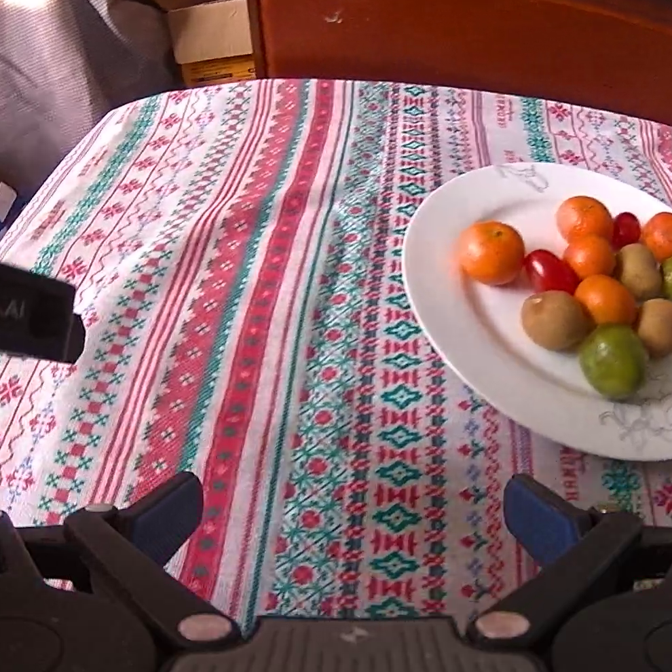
Verify: width of the orange at pixel (489, 248) > 6.1 cm?
Answer:
no
Tell me how far it is between the green lime-like fruit at pixel (610, 355) and the red tomato at pixel (546, 269). Roughly is fine.
Answer:
~6 cm
Figure out whether the green lime-like fruit at pixel (610, 355) or the red tomato at pixel (546, 269) is nearer the camera.
Answer:
the green lime-like fruit
Estimate how far from the lens the orange at pixel (489, 248) is. Roughly is fine.
Answer:
~23 cm
